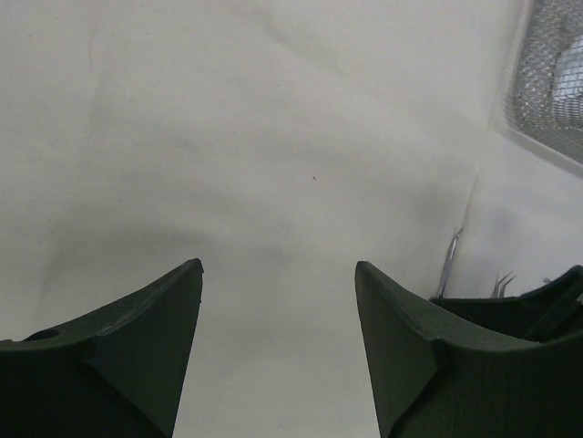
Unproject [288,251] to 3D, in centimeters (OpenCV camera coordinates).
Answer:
(-0.4, 1.8, 23.3)

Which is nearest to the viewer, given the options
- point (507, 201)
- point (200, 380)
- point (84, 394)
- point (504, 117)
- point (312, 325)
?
point (84, 394)

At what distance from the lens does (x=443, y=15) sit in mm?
264

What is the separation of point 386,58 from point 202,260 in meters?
0.18

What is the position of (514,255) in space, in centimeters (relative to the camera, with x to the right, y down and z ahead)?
(22.4, 3.2, 36.1)

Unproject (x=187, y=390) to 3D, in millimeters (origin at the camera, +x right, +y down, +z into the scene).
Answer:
(-65, 101, 215)

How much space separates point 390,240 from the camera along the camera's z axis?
0.903 ft

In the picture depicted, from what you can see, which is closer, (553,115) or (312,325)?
(312,325)

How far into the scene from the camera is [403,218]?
0.28 metres

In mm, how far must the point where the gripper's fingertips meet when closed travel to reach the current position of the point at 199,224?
73

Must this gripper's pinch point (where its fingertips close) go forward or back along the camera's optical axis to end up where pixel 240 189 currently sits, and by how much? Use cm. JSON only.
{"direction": "forward", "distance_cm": 6.2}

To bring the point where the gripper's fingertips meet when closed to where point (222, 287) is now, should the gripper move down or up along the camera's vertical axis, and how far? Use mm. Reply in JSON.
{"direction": "down", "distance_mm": 20}

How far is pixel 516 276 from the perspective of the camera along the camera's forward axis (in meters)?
0.37

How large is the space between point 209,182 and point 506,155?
0.909 ft

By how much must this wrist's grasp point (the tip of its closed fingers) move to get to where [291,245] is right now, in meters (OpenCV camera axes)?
(0.004, -0.005, 0.084)

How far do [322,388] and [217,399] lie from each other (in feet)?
0.27

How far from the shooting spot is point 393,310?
0.09 meters

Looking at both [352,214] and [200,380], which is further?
[352,214]

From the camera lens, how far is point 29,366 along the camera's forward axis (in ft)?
0.17

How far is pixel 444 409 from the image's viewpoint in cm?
6.4

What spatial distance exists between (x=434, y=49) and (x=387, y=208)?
4.86 inches

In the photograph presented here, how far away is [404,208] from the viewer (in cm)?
27.6

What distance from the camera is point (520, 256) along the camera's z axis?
1.202 ft

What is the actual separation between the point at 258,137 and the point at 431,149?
147 millimetres

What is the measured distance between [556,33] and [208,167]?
0.30m

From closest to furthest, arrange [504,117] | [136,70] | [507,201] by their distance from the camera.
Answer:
[136,70] → [504,117] → [507,201]
